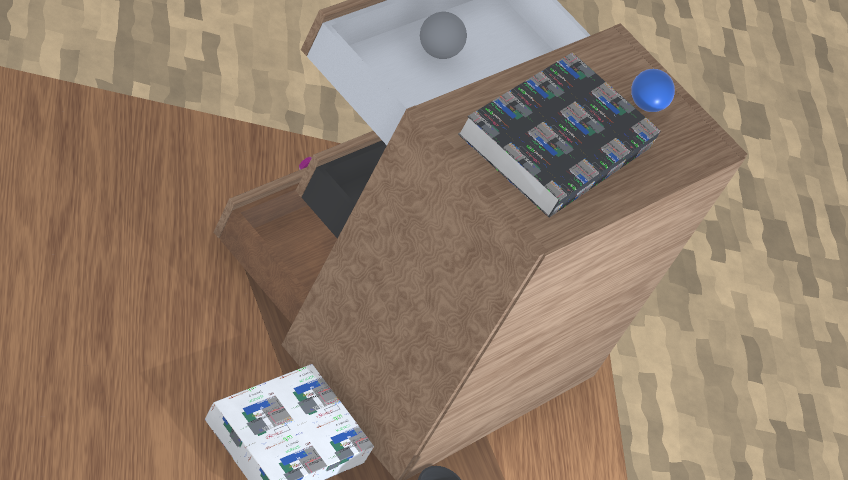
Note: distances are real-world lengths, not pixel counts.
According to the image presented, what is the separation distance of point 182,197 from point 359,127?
1.588m

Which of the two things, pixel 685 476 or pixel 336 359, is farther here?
pixel 685 476

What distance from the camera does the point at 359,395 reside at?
3089 mm

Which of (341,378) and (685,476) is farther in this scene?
(685,476)

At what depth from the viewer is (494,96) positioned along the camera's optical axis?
2920mm

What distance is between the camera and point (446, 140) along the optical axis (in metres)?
2.831

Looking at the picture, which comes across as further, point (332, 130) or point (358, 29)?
point (332, 130)

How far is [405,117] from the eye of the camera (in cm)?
284.8

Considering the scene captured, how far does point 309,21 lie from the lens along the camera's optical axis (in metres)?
5.014

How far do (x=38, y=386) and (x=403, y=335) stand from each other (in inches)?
18.84

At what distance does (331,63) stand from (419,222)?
0.242m

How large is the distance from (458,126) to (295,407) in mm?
468

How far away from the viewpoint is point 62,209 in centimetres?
318.8

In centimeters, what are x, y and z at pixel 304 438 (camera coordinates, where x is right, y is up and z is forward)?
(-15.8, -26.2, 302.8)

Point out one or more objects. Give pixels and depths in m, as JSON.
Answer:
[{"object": "book", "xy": [559, 133], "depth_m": 2.867}]

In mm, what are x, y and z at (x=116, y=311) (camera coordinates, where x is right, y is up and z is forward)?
(-417, -97, 3105)

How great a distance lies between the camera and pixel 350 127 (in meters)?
4.842

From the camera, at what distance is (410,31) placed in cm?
308.6
